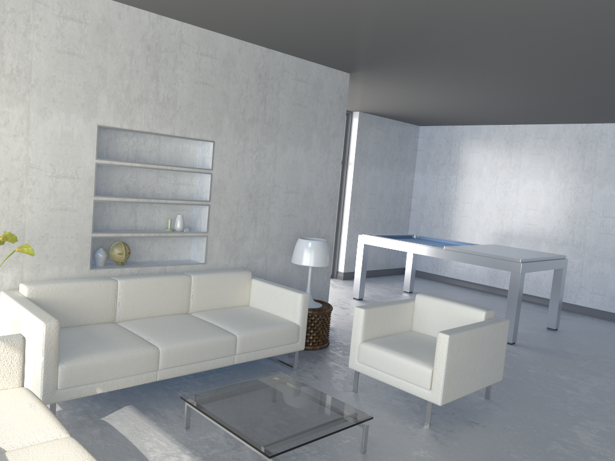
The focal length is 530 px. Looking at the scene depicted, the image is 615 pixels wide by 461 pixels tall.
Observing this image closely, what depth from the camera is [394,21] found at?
11.3 feet

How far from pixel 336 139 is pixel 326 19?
5.66ft

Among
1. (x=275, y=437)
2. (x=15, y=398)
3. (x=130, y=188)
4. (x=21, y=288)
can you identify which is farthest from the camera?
(x=130, y=188)

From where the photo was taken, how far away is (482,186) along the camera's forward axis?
8035 millimetres

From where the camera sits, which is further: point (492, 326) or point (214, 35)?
point (214, 35)

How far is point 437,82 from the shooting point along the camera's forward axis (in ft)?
17.2

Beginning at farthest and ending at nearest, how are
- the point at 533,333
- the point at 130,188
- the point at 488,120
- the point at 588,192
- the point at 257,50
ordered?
the point at 488,120
the point at 588,192
the point at 533,333
the point at 257,50
the point at 130,188

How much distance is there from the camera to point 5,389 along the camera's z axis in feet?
7.88

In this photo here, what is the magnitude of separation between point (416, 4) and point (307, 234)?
8.09ft

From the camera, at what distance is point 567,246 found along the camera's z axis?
7.15 m

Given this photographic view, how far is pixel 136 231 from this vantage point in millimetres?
3965

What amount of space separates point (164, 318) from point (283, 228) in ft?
4.89

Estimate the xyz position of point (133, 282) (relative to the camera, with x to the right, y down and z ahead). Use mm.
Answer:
(-1188, 355, 3640)

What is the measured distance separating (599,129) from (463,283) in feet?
9.44

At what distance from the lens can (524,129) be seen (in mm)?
7576

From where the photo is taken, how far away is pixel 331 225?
5.27m

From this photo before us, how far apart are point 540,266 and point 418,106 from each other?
8.40ft

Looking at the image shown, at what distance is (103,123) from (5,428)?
2.16 m

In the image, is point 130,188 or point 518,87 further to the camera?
point 518,87

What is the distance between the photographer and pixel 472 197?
8.16 metres

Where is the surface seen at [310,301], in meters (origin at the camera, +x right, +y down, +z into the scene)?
(0.03, 0.62, 4.64)

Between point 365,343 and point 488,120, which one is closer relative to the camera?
point 365,343

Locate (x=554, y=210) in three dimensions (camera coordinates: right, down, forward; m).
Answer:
(3.38, -0.27, 7.27)
